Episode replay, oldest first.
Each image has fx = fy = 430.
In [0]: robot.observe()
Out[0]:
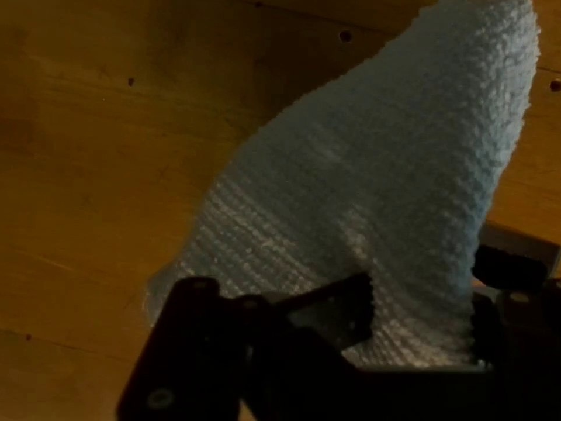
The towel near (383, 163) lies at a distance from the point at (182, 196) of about 0.229 m.
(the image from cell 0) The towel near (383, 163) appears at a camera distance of 0.145 m.
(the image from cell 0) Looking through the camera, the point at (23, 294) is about 0.366 m away.
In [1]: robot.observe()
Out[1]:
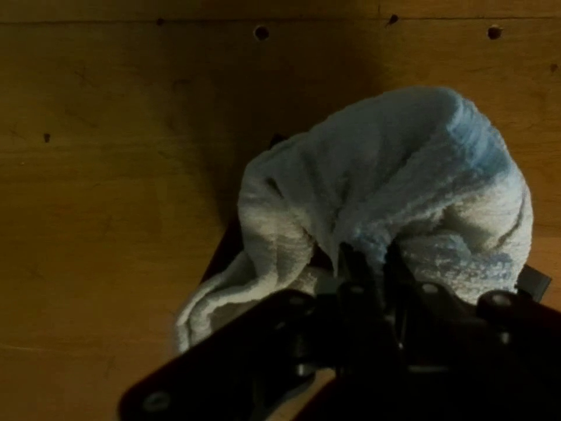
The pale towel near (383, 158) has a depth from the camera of 0.177 m.
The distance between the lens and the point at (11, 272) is 0.324 m.
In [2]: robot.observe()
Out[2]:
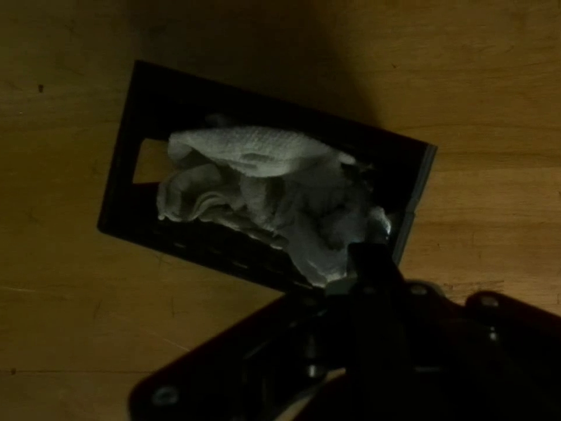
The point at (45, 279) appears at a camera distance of 0.350 m.
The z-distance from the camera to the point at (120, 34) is 0.323 m.
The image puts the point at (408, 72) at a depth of 0.298 m.
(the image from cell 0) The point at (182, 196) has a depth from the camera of 0.344 m.
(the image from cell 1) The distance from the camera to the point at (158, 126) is 0.306 m.
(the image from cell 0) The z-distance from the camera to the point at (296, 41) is 0.323 m.
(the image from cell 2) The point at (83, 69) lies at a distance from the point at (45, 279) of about 0.169 m.
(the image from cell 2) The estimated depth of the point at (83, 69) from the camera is 0.329 m.
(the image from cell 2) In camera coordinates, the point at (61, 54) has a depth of 0.331 m.
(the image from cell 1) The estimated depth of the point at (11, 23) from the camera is 0.297 m.
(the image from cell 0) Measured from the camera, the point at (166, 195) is 0.345 m away.
